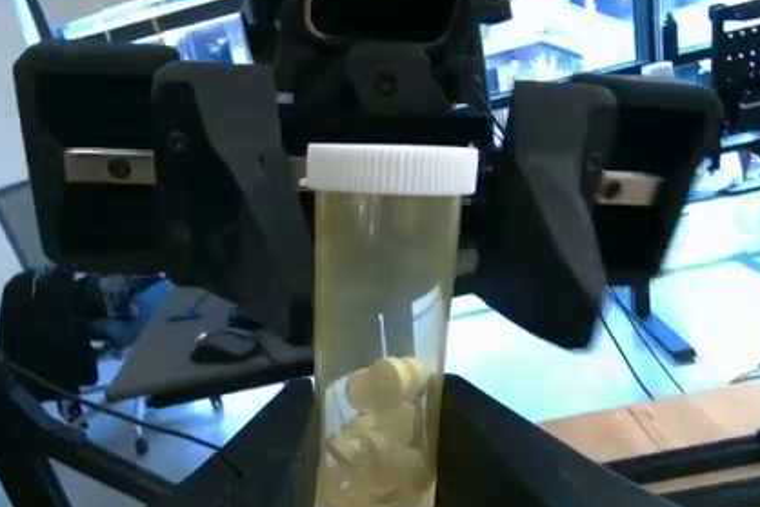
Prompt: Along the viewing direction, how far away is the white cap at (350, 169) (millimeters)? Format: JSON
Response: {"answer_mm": 87}

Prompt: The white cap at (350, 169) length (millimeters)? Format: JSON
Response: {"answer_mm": 26}

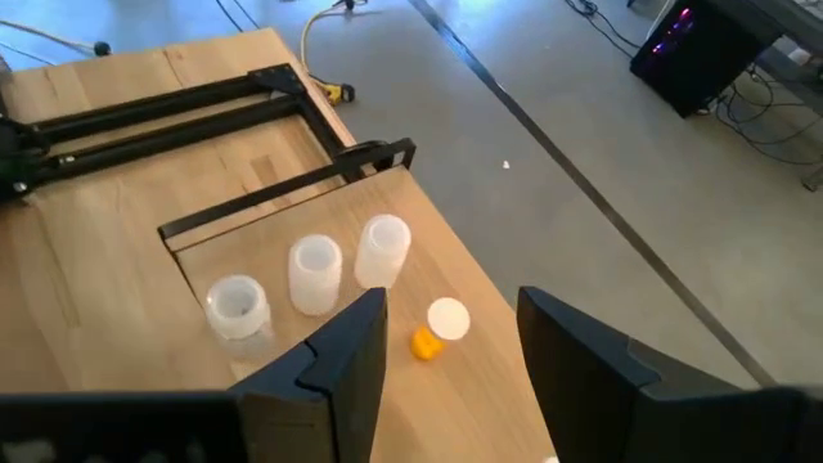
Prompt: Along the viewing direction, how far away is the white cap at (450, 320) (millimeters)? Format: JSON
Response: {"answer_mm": 245}

